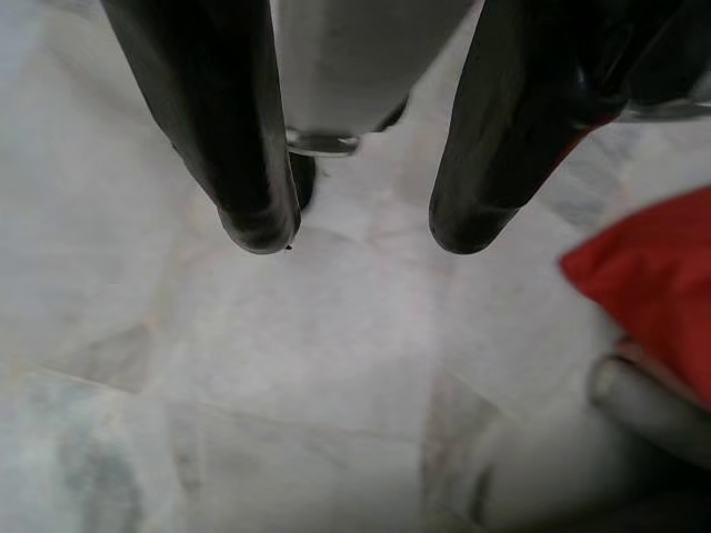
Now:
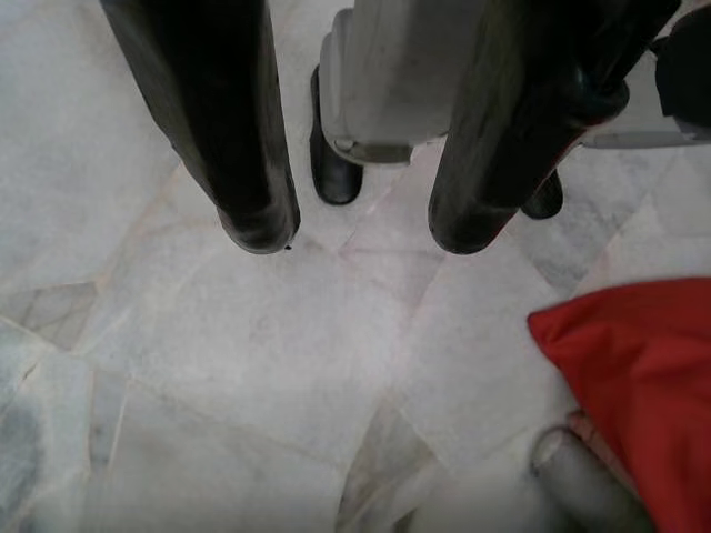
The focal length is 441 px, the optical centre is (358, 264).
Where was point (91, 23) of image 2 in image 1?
[79, 76]
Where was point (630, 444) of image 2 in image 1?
[684, 358]
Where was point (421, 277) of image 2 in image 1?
hidden
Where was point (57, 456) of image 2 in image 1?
[152, 491]
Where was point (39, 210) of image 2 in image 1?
[76, 268]
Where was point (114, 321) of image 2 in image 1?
[173, 355]
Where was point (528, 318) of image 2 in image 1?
[559, 262]
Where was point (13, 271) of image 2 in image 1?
[68, 331]
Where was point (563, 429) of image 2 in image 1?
[614, 357]
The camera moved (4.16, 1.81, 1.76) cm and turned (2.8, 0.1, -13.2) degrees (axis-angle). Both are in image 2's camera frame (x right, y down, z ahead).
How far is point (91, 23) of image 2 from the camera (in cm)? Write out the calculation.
In image 1: (79, 76)
Lens distortion: small
Corrected for the turn = (79, 76) rotated by (-2.8, -0.1, 13.2) degrees = (131, 44)
Shift in x = 131 - 91 = 40 px
Pixels from centre = 131 - 358 = -227 px
Depth = (focal length · move right - pixels from centre · move ahead) / shift = (441 · 4.16 - (-227) · 1.76) / 40 = (1834.56 - (-399.52)) / 40 = 2234.08 / 40 = 55.9 cm
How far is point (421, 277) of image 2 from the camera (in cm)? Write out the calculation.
In image 1: hidden, so can't triangulate
Depth ≈ 63.1 cm
